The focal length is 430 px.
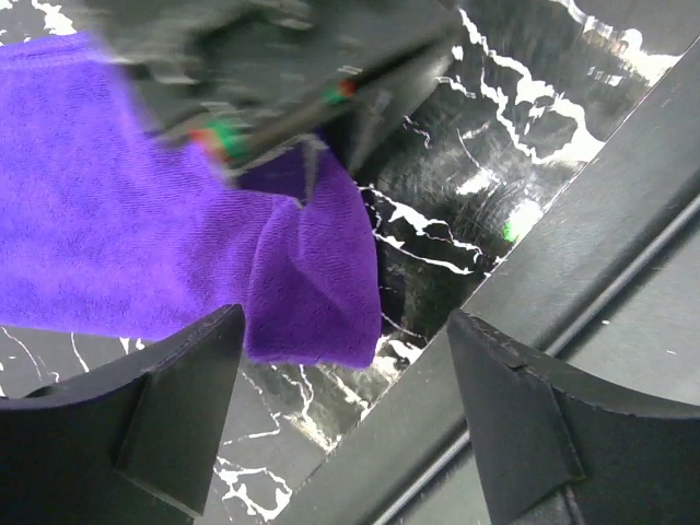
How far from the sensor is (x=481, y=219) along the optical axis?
169 millimetres

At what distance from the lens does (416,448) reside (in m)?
0.191

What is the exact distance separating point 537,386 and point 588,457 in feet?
0.064

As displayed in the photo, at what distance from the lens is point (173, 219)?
19.7 cm

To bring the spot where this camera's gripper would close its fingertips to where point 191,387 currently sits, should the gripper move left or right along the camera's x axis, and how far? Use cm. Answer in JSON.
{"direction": "left", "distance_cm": 3.8}

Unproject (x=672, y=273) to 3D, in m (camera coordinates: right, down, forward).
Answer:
(0.117, 0.003, 0.153)

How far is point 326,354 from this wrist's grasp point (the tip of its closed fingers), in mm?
24

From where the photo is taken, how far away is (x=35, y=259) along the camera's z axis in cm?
21.8

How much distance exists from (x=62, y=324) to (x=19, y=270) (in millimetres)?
37

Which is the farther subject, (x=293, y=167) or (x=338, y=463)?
(x=338, y=463)

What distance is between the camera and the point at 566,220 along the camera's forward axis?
0.163 m

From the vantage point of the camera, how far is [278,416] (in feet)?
0.669

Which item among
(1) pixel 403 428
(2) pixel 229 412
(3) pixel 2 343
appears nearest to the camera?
(1) pixel 403 428

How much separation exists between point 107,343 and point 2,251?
0.240 ft

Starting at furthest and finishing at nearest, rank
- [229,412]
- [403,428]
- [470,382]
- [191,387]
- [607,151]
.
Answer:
1. [229,412]
2. [403,428]
3. [607,151]
4. [470,382]
5. [191,387]

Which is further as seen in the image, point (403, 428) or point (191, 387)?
point (403, 428)

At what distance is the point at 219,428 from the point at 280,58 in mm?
105

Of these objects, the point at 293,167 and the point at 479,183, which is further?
the point at 479,183

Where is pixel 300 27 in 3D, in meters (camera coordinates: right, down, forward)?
(-0.009, -0.041, 0.074)

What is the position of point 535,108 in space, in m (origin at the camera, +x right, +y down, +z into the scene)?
(0.069, -0.060, 0.160)

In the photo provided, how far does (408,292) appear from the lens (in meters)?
0.181

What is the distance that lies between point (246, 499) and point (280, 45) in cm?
21.5

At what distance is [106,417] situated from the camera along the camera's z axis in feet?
0.227

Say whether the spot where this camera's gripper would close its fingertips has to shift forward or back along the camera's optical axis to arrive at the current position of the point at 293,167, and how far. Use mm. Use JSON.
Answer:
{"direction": "back", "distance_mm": 40}

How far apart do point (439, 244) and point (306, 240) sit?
0.054m

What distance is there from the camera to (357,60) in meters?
0.075

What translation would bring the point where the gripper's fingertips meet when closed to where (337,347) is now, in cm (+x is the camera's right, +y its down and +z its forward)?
(-0.4, 1.2, 1.7)
